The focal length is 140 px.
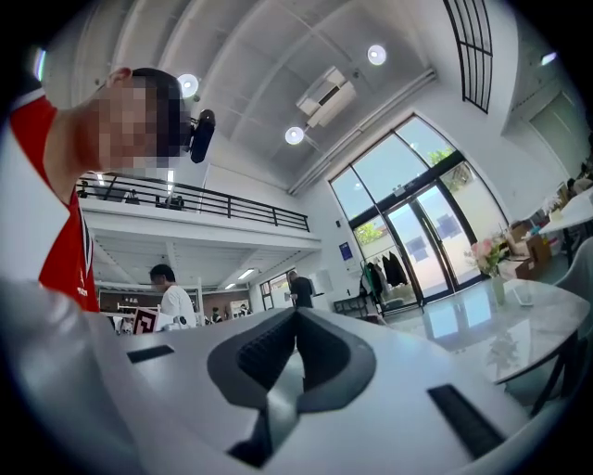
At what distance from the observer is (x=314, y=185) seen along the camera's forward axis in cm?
477.4

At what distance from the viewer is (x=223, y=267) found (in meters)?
4.241

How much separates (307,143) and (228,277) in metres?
5.730

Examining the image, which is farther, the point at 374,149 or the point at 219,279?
the point at 219,279

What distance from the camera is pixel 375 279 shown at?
2791mm

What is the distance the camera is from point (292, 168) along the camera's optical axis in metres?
5.239

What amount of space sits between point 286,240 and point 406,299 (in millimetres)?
3276

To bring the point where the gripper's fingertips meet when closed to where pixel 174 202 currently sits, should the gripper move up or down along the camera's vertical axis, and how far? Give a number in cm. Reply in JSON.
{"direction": "up", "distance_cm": 84.4}

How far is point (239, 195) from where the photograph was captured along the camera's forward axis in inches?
139.03

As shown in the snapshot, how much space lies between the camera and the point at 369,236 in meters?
3.506

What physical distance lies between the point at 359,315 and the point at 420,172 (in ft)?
12.713

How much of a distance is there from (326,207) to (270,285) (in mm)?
4394

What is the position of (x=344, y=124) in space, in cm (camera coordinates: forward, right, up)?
(377.5, 148.4, 373.4)

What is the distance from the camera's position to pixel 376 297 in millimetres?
2702

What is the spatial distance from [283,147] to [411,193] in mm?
4229

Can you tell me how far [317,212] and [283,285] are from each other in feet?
10.751

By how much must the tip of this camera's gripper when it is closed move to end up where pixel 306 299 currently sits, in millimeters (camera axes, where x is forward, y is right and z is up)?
(2447, 137, -1139)

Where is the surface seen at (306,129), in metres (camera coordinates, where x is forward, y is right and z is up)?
(3.430, 0.194, 3.107)

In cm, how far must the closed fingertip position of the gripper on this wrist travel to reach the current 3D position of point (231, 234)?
290.2

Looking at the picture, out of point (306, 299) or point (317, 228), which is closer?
point (306, 299)

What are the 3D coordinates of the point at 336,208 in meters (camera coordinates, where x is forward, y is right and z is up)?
(4.017, 1.109, 0.863)

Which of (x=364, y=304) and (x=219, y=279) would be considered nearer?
(x=364, y=304)

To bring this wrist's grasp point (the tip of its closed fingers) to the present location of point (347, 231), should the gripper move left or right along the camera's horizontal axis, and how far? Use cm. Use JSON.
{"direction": "right", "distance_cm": 132.3}

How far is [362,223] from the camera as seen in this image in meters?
3.658

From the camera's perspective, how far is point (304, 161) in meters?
5.118

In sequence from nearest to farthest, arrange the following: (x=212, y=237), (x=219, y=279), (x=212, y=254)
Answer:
1. (x=212, y=237)
2. (x=212, y=254)
3. (x=219, y=279)

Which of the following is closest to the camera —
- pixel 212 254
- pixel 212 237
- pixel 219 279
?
pixel 212 237
